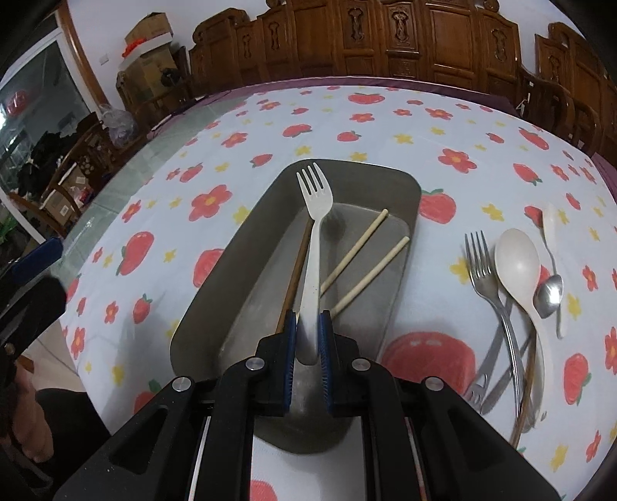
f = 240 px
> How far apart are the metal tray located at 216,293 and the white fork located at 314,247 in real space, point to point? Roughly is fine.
Just about 3 in.
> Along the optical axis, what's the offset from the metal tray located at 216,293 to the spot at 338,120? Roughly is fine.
My estimate is 8 in.
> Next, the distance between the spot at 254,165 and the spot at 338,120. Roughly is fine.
roughly 7 in
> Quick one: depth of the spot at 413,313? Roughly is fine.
It's about 6 in away.
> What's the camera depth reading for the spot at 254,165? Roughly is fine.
Approximately 13 in.
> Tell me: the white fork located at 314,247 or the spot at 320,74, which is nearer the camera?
The white fork located at 314,247, I think.
